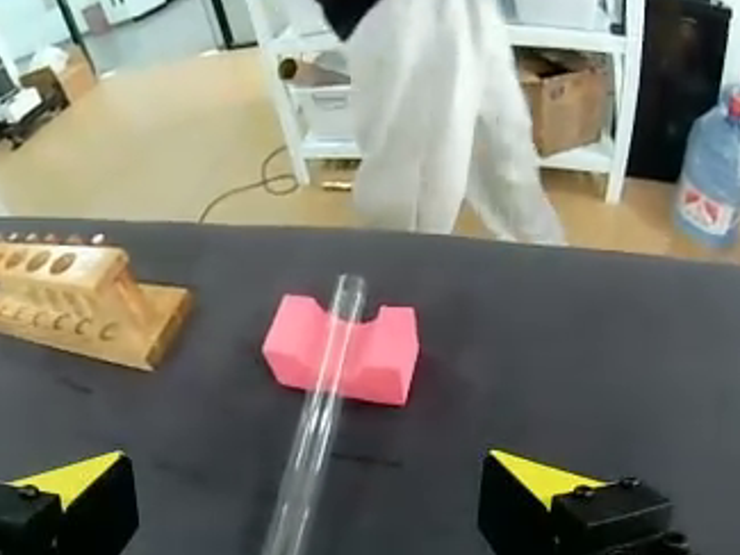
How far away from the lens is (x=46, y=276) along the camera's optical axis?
25.9cm

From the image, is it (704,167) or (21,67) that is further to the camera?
(21,67)

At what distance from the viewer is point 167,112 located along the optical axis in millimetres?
2632

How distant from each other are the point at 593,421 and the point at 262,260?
264mm

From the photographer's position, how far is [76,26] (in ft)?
11.088

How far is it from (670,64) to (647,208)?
1.656ft

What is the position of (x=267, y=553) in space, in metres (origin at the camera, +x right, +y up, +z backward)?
(-0.049, -0.141, -0.211)

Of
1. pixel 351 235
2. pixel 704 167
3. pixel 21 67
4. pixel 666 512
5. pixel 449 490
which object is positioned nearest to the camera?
pixel 666 512

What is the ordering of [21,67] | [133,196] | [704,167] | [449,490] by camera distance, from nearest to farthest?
1. [449,490]
2. [704,167]
3. [133,196]
4. [21,67]

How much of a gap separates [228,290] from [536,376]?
0.227m

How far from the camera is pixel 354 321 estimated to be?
0.277 m

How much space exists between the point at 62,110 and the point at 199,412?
4066mm

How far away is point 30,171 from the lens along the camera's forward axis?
8.188ft

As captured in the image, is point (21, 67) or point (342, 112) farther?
point (21, 67)

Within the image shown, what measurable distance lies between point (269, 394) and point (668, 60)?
160.8 cm

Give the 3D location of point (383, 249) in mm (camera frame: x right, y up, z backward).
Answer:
(10, 21, -363)

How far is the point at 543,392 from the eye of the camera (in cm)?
26.1

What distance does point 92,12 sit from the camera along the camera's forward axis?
3487 millimetres

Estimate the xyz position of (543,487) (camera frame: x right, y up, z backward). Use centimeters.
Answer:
(3.4, -4.0, -8.3)

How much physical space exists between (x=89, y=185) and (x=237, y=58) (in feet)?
5.115

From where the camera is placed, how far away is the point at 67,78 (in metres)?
3.196

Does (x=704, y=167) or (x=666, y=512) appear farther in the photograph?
(x=704, y=167)

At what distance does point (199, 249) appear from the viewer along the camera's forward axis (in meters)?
0.393
